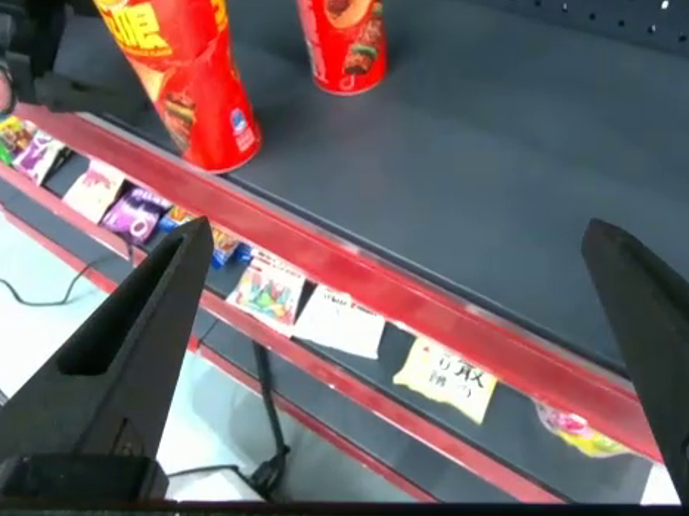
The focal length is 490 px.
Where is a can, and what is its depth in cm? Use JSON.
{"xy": [338, 8], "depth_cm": 33.4}
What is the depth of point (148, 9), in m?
0.249
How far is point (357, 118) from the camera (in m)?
0.387
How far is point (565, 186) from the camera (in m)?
0.335
